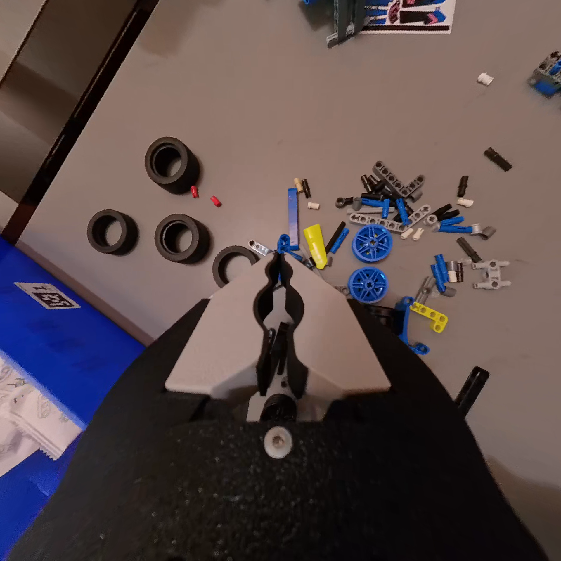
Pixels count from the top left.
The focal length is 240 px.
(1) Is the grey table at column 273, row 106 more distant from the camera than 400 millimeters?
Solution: No
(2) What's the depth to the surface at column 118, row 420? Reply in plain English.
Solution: Judging by eye, the surface at column 118, row 420 is 57 millimeters from the camera.
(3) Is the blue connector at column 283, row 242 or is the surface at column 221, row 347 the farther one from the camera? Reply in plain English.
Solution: Ranking the blue connector at column 283, row 242 and the surface at column 221, row 347 by depth, the farther comes out as the blue connector at column 283, row 242.
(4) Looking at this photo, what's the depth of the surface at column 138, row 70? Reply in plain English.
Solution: The distance between the lens and the surface at column 138, row 70 is 236 millimeters.
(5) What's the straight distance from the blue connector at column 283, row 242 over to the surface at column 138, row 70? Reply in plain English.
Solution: Measured in 3D, the distance from the blue connector at column 283, row 242 to the surface at column 138, row 70 is 230 millimeters.
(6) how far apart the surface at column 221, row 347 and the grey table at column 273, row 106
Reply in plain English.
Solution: Straight-line distance, the surface at column 221, row 347 to the grey table at column 273, row 106: 233 millimeters.
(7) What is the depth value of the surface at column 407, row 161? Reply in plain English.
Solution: From the viewpoint of this photo, the surface at column 407, row 161 is 204 millimeters away.
